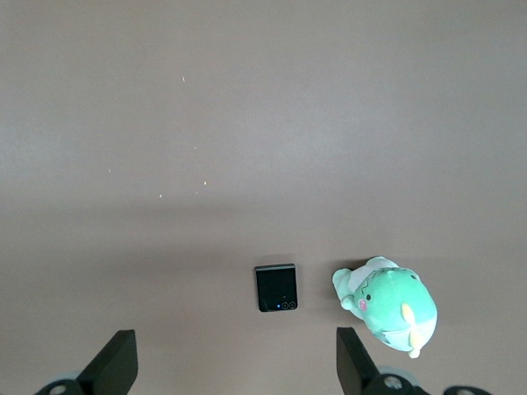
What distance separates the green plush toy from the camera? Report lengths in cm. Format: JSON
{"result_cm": 44.2}

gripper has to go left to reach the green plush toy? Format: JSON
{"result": false}

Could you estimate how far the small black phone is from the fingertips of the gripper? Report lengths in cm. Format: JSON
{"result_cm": 44.9}

